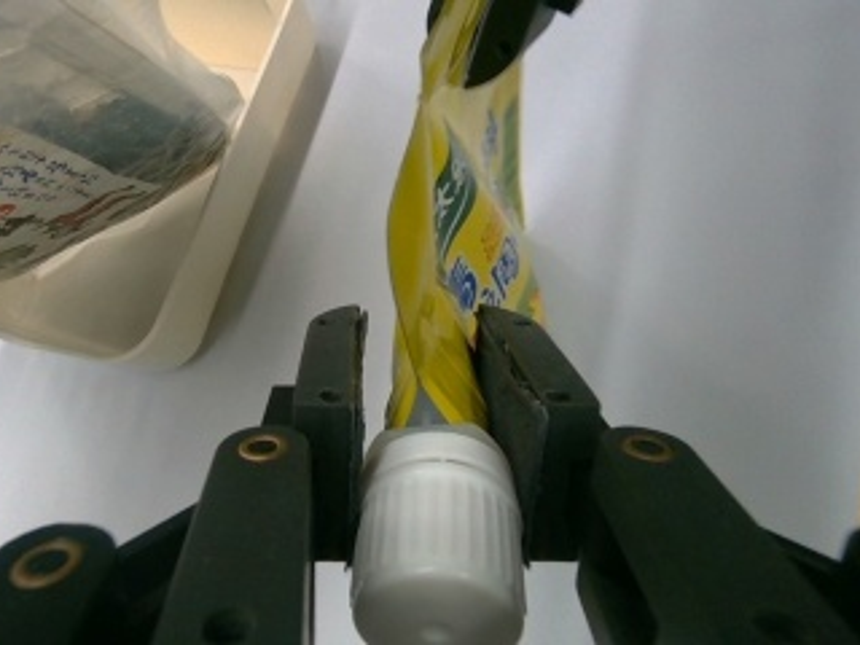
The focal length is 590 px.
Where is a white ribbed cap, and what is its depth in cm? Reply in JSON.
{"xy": [439, 563], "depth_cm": 7.0}
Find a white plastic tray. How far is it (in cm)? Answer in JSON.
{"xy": [114, 302], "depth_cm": 31.6}
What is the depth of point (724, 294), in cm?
24.3
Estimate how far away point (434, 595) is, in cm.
6.9
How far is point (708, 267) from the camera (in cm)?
24.8
